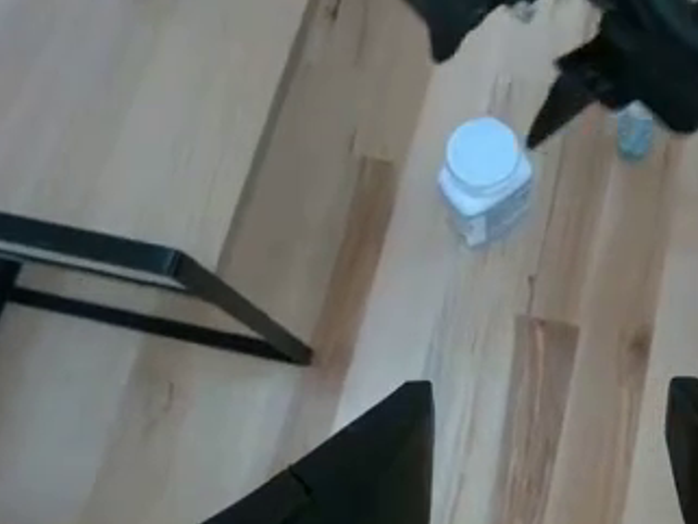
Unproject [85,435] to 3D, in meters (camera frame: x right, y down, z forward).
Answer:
(-0.155, 0.105, 0.455)

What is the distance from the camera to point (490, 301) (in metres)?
0.43

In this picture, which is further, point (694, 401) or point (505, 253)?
point (505, 253)

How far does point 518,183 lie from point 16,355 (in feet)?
1.08

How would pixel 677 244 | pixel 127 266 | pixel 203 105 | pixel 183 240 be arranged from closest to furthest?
pixel 127 266 < pixel 183 240 < pixel 203 105 < pixel 677 244

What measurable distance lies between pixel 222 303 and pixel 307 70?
0.801ft

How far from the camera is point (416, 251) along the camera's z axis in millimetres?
450

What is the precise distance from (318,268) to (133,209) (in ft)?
0.52

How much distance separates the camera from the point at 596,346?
406mm

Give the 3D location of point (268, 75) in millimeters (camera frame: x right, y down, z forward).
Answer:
(-34, -84, 332)

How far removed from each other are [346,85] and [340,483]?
1.481 ft

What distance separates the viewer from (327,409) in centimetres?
43.0

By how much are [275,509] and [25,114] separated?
323mm

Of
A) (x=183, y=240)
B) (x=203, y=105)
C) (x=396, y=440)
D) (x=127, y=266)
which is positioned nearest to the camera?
(x=396, y=440)

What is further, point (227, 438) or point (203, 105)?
point (227, 438)

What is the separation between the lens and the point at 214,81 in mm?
337

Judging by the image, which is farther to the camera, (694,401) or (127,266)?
(127,266)

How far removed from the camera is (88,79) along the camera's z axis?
13.72 inches

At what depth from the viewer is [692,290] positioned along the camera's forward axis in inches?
15.92

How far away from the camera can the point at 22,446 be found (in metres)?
0.46

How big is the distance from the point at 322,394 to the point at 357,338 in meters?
0.04

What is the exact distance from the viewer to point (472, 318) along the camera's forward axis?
42.9 cm

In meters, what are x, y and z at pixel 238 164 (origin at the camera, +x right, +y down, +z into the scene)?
(-0.046, -0.042, 0.320)
